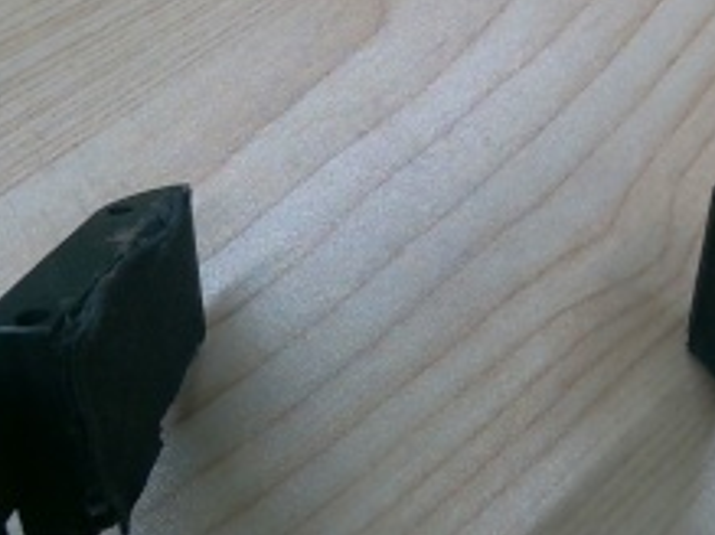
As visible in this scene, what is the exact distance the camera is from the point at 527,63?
0.398 ft

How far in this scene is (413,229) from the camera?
0.109m

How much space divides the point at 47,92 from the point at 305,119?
44 mm

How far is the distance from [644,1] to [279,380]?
9.5cm

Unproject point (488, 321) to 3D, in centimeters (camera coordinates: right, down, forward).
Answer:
(1.9, 0.8, 10.3)

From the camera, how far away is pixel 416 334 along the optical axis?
0.102 meters

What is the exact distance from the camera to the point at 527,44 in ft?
0.403

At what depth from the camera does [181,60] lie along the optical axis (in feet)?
0.408

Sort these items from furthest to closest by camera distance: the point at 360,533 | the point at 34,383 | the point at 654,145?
the point at 654,145 > the point at 360,533 > the point at 34,383

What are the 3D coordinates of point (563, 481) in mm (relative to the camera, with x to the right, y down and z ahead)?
(27, 28, 93)

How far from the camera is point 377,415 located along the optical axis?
9.8cm

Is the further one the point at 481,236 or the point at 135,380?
the point at 481,236

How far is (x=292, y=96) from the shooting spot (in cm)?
12.0

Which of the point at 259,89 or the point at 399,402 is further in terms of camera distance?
the point at 259,89

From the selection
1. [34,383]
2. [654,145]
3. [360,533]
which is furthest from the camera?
[654,145]

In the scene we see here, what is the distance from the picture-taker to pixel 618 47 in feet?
0.400

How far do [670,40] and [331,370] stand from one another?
0.275 feet

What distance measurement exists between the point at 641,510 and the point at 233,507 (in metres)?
0.053

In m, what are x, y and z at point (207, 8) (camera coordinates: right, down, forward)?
(-0.027, -0.047, 0.129)

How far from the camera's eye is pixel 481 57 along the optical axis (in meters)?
0.122

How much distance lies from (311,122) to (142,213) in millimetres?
42

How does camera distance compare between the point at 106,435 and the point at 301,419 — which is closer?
the point at 106,435
